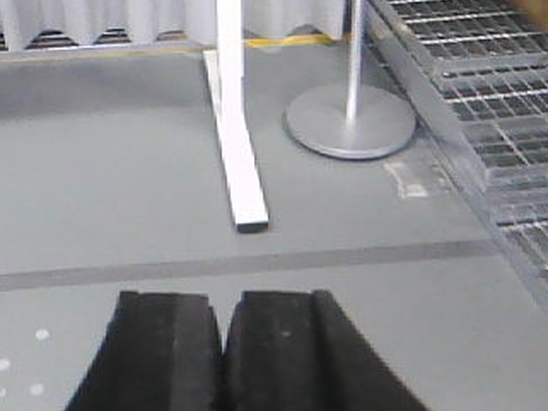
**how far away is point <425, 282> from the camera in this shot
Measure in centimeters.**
I'd estimate 145.3 cm.

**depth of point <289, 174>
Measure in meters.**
Roughly 1.693 m.

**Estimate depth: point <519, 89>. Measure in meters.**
Point <519, 89> sits about 1.679 m away.

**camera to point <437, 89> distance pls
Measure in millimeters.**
It's 1681 mm away.

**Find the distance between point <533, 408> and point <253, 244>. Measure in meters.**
roughly 0.527 m

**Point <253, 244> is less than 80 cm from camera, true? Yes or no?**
No.

